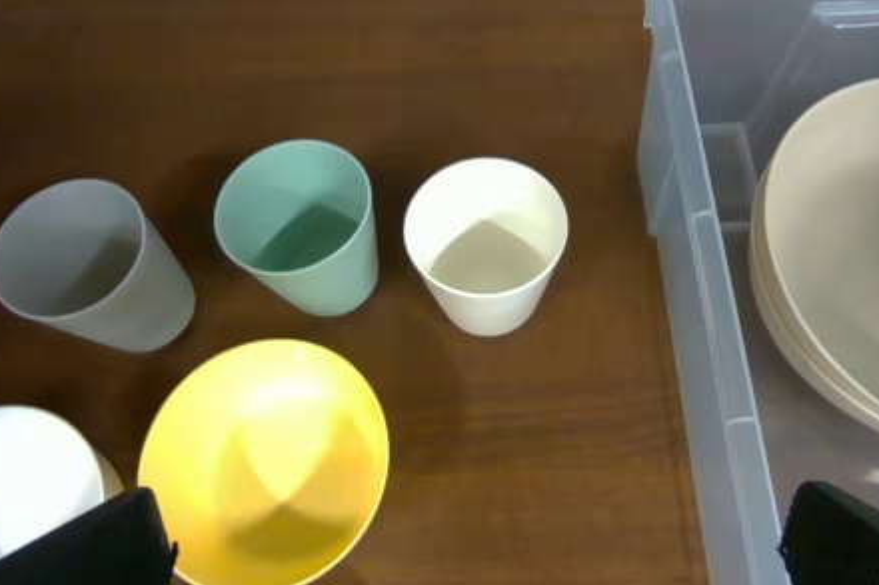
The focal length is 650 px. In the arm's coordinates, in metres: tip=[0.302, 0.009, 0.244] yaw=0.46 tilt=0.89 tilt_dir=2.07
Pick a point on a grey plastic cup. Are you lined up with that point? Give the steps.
Grey plastic cup: at (88, 278)
Spot straight below the gripper: (502, 570)
Offset right in the picture: about -0.230 m
Offset up in the picture: about 0.146 m
Picture right, in the arm's axes = (cos(yaw), sin(yaw)) = (cos(0.46), sin(0.46)) = (0.896, 0.444)
Picture up, in the arm's axes = (-sin(yaw), cos(yaw)) = (-0.444, 0.896)
Move = offset right * picture right + offset up * picture up = -0.230 * (0.896, 0.444) + 0.146 * (-0.444, 0.896) = (-0.271, 0.029) m
Goal = tip + move = (0.302, 0.009) + (-0.271, 0.029) = (0.031, 0.038) m
Distance to move = sqrt((-0.271)^2 + 0.029^2) = 0.273 m
Lined up (within 0.02 m)? 0.273 >= 0.02, so no
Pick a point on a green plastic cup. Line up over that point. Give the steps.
Green plastic cup: at (292, 206)
Spot straight below the gripper: (502, 570)
Offset right in the picture: about -0.118 m
Offset up in the picture: about 0.188 m
Picture right, in the arm's axes = (cos(yaw), sin(yaw)) = (cos(0.46), sin(0.46)) = (0.896, 0.444)
Picture up, in the arm's axes = (-sin(yaw), cos(yaw)) = (-0.444, 0.896)
Move = offset right * picture right + offset up * picture up = -0.118 * (0.896, 0.444) + 0.188 * (-0.444, 0.896) = (-0.189, 0.116) m
Goal = tip + move = (0.302, 0.009) + (-0.189, 0.116) = (0.113, 0.125) m
Distance to move = sqrt((-0.189)^2 + 0.116^2) = 0.222 m
Already lined up (within 0.02 m)? 0.222 >= 0.02, so no
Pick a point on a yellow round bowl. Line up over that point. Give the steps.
Yellow round bowl: at (266, 446)
Spot straight below the gripper: (502, 570)
Offset right in the picture: about -0.127 m
Offset up in the picture: about 0.061 m
Picture right, in the arm's axes = (cos(yaw), sin(yaw)) = (cos(0.46), sin(0.46)) = (0.896, 0.444)
Picture up, in the arm's axes = (-sin(yaw), cos(yaw)) = (-0.444, 0.896)
Move = offset right * picture right + offset up * picture up = -0.127 * (0.896, 0.444) + 0.061 * (-0.444, 0.896) = (-0.141, -0.002) m
Goal = tip + move = (0.302, 0.009) + (-0.141, -0.002) = (0.161, 0.007) m
Distance to move = sqrt((-0.141)^2 + (-0.002)^2) = 0.141 m
Already lined up (within 0.02 m)? 0.141 >= 0.02, so no
